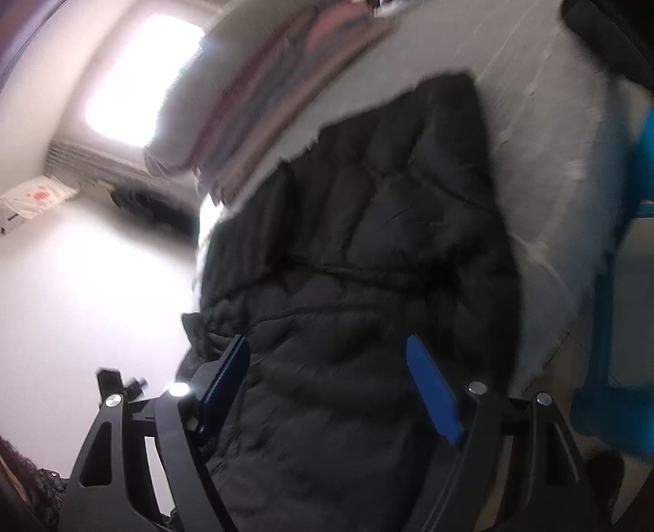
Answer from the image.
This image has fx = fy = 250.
Q1. Need depth of the spot at [185, 417] from the camera.
Options: 10.6 cm | 6.2 cm
A1. 6.2 cm

Q2. Need depth of the spot at [217, 181] from the camera.
Options: 84.0 cm | 149.9 cm
A2. 84.0 cm

Q3. Need depth of the spot at [207, 428] from the camera.
Options: 3.3 cm | 6.4 cm
A3. 6.4 cm

Q4. Need depth of the spot at [280, 72] from the camera.
Options: 103.0 cm | 28.4 cm | 54.1 cm
A4. 54.1 cm

